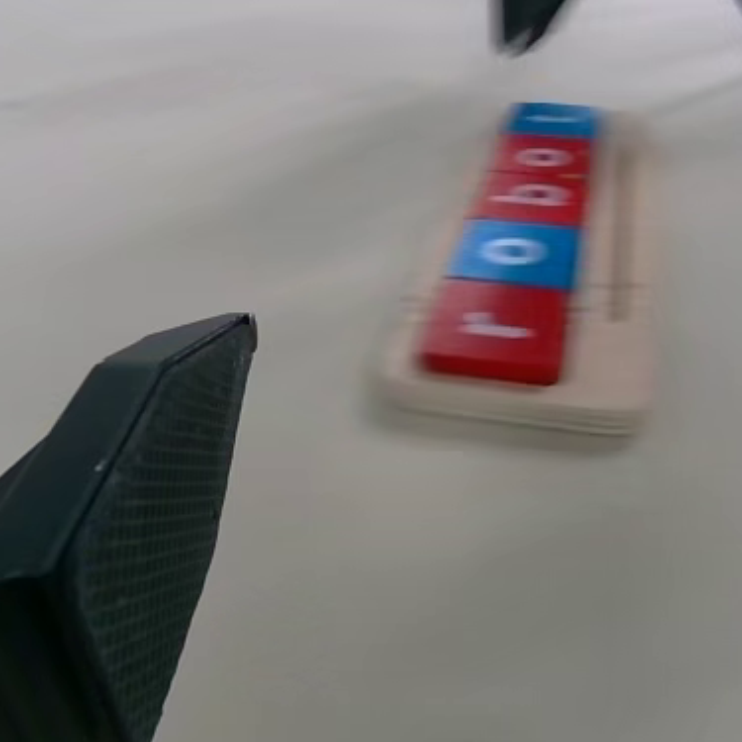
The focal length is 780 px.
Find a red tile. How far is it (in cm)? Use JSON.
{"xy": [491, 331], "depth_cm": 17.7}
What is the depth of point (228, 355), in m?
0.092
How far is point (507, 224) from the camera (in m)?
0.219
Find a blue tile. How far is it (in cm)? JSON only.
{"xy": [499, 252], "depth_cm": 20.5}
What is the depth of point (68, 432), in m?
0.066
